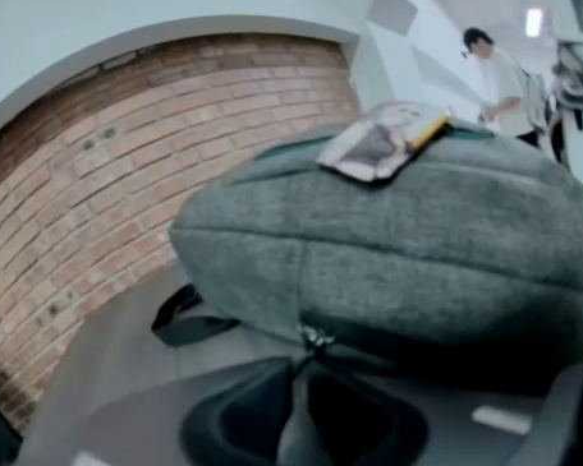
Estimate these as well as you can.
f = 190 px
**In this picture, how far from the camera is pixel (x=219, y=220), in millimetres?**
133mm

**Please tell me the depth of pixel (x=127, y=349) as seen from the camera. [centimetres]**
20.2cm

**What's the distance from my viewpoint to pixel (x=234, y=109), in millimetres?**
595mm

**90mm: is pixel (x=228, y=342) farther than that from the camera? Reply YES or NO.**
YES

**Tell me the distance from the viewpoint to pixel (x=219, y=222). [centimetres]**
13.2cm

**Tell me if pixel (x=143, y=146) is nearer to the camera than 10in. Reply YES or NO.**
NO

